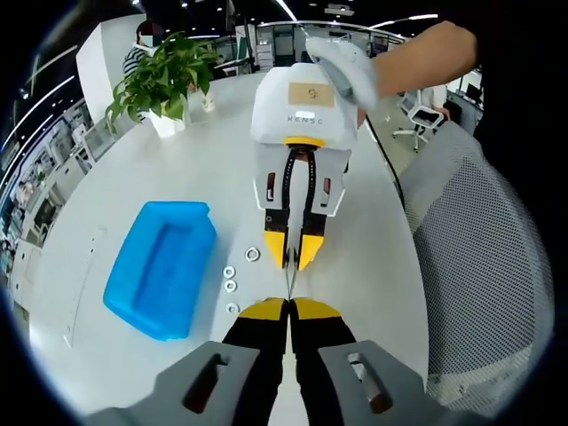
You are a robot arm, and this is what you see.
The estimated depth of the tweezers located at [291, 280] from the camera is 20 centimeters.
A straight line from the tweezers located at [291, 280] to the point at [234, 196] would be 16 centimeters long.
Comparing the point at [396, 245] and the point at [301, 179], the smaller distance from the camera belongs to the point at [396, 245].
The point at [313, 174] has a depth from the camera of 16 centimeters.
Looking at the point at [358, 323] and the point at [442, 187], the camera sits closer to the point at [358, 323].
